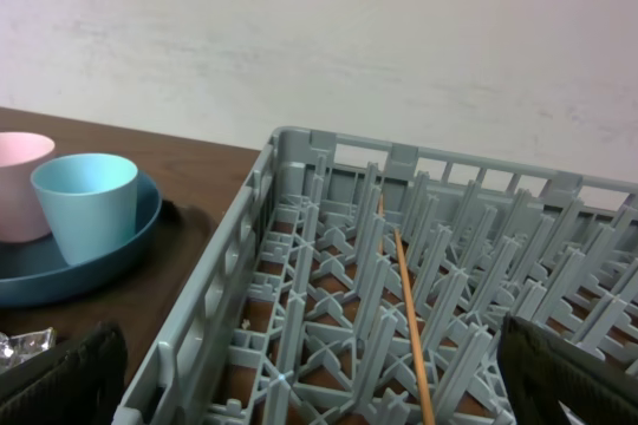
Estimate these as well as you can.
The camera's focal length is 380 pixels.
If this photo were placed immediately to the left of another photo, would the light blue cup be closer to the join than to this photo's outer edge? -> no
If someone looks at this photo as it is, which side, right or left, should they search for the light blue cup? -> left
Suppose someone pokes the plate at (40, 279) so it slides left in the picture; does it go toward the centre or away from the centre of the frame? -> away from the centre
